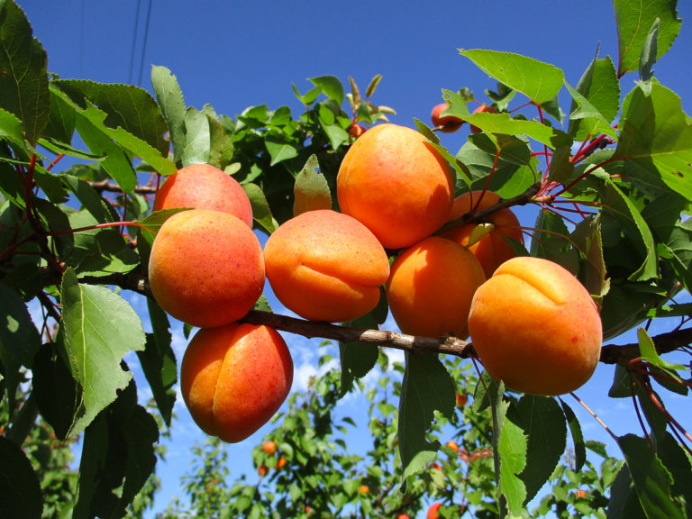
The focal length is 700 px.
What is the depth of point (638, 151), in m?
0.295
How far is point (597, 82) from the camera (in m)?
0.321
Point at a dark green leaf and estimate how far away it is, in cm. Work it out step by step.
Position in the image: (97, 342)
Edge pixels: (92, 420), (94, 286)
Apparent size = √((94 - 92)² + (420 - 286)²) = 134 px
Real size ≈ 5.5 cm
Distance from the camera = focal length × real size / apparent size = 700 × 5.5 / 134 = 28.7 cm
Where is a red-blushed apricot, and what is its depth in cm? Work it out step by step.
Position in the image: (535, 327)
Edge pixels: (497, 269), (577, 386)
Apparent size = √((577 - 497)² + (386 - 269)²) = 142 px
Real size ≈ 5.2 cm
Distance from the camera = focal length × real size / apparent size = 700 × 5.2 / 142 = 25.6 cm
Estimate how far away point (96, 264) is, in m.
0.332
